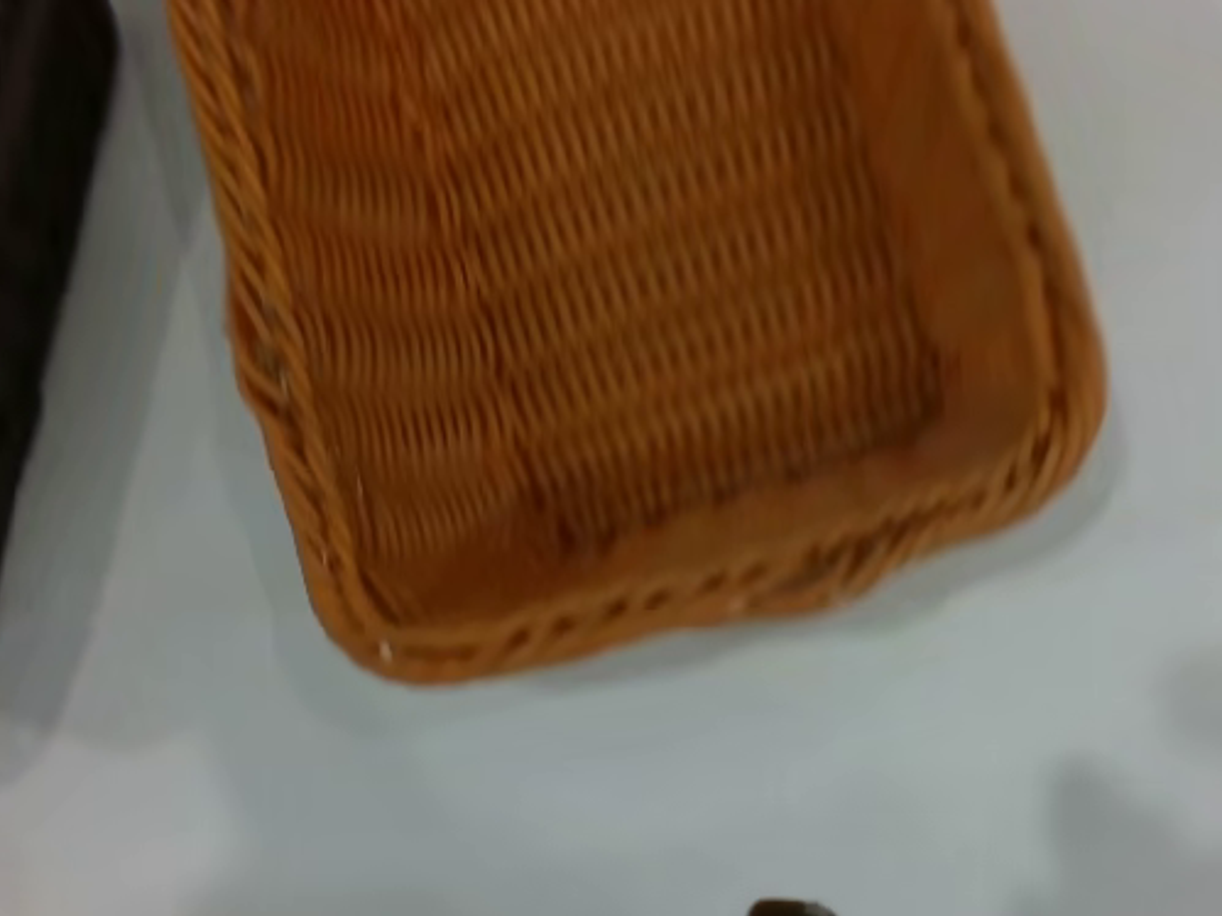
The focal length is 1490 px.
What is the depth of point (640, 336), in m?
0.435
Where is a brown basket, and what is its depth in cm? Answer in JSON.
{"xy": [655, 317], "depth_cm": 43.5}
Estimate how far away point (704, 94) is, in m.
0.438
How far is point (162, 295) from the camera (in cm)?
48.8
